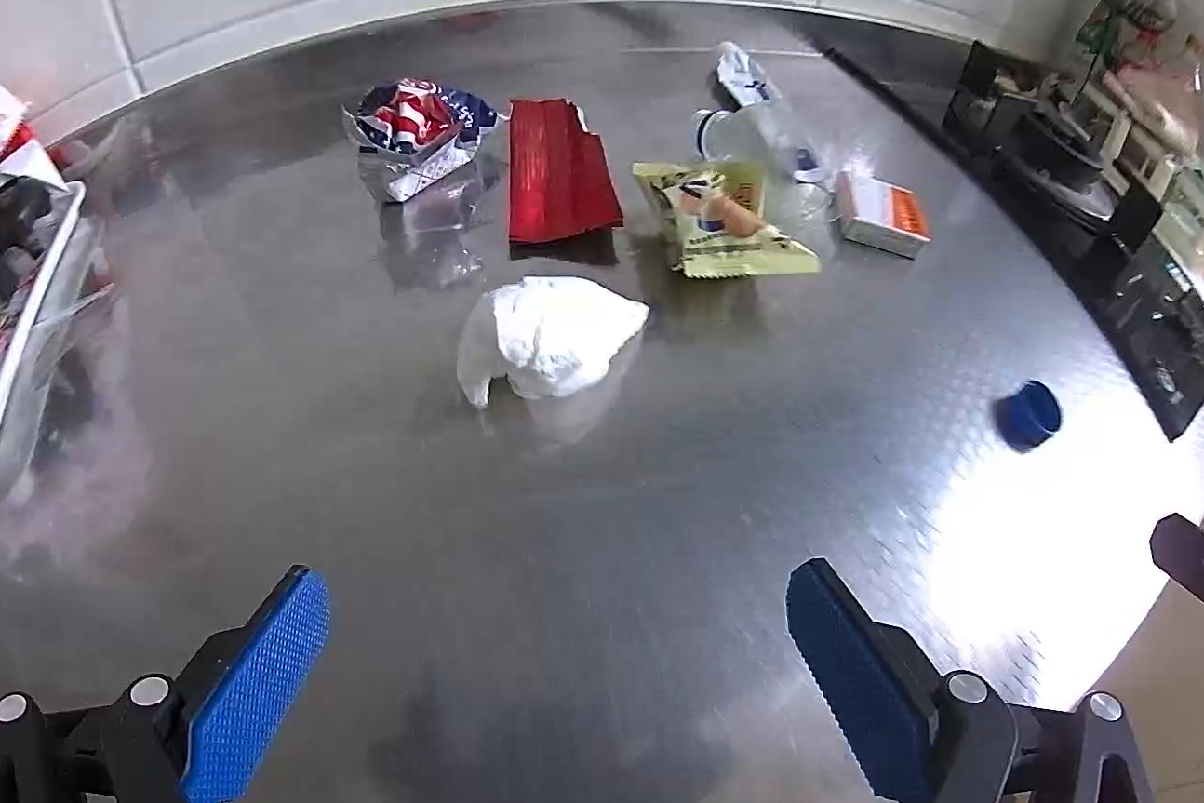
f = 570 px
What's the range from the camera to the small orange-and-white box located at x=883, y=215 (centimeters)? 26.7
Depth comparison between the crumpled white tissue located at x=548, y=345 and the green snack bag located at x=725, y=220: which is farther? green snack bag
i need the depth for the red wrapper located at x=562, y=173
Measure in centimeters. 27.9
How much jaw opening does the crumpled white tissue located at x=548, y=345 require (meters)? 0.045
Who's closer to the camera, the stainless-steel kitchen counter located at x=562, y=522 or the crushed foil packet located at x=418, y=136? stainless-steel kitchen counter
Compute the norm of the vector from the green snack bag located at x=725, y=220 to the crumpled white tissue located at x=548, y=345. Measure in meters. 0.096
